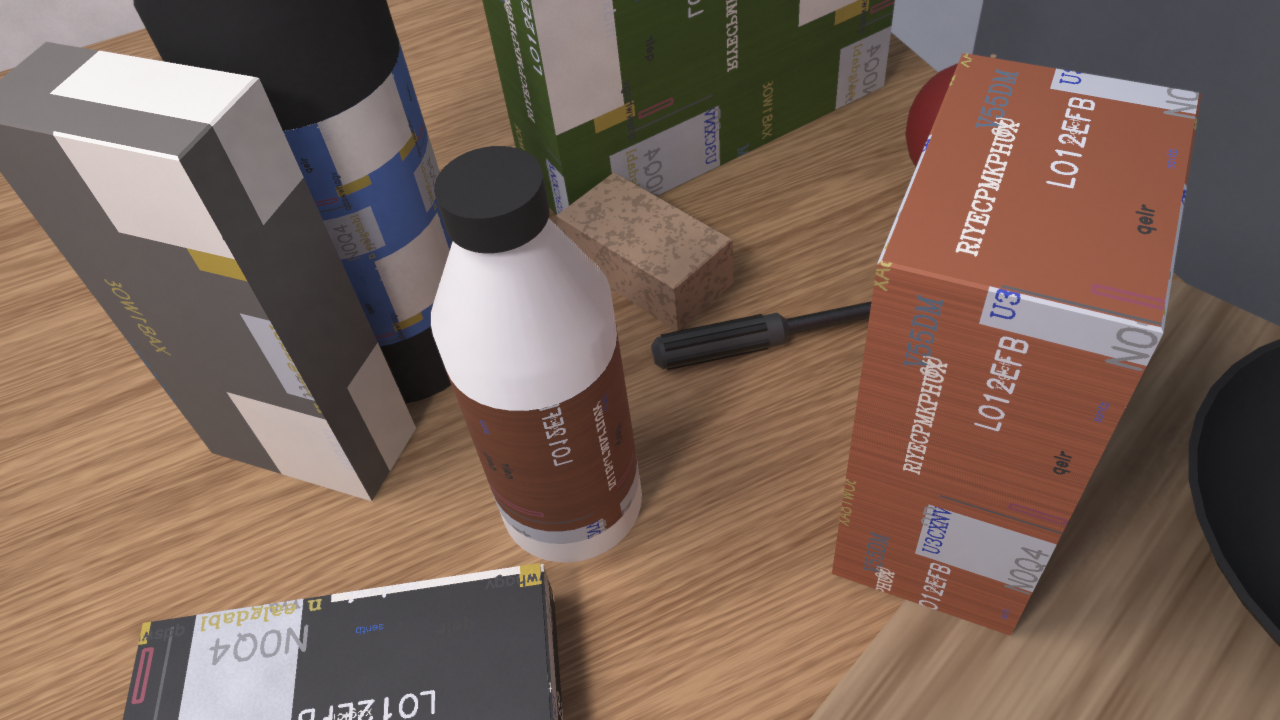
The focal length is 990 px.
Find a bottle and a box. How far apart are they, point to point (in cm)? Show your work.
Bottle: at (534, 360), depth ≈ 29.1 cm
Box: at (1009, 328), depth ≈ 23.9 cm
Difference across the image ≈ 12.1 cm
Depth difference = 29.1 − 23.9 = 5.2 cm
Total distance = √(difference across the image² + depth difference²) = √(12.1² + 5.2²) = 13.2 cm
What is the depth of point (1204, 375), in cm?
41.1
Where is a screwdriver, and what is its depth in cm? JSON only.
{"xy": [744, 335], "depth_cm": 43.0}
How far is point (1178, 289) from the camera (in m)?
0.44
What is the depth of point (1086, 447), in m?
0.26
